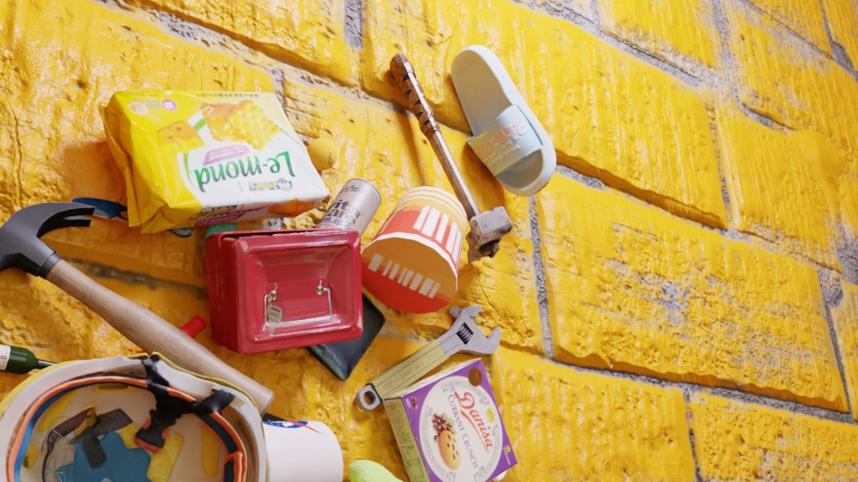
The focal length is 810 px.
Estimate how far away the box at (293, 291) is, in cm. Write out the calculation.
Edges: (207, 291), (361, 291)
True size across the view ≈ 16.5 cm
Size in pixels = 361 − 207 = 154 px
Depth = focal length × true size / size in pixels = 810 × 16.5 / 154 = 86.8 cm
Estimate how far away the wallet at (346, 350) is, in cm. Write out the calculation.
Edges: (324, 365), (381, 312)
True size across the view ≈ 9.4 cm
Size in pixels = √((381 − 324)² + (365 − 312)²) = 78 px
Depth = focal length × true size / size in pixels = 810 × 9.4 / 78 = 97.6 cm
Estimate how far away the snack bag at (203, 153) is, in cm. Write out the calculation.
Edges: (114, 158), (311, 158)
True size across the view ≈ 21.7 cm
Size in pixels = 311 − 114 = 197 px
Depth = focal length × true size / size in pixels = 810 × 21.7 / 197 = 89.2 cm
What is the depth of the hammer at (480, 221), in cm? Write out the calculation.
Edges: (403, 54), (488, 256)
True size across the view ≈ 30.2 cm
Size in pixels = √((488 − 403)² + (256 − 54)²) = 219 px
Depth = focal length × true size / size in pixels = 810 × 30.2 / 219 = 111.7 cm
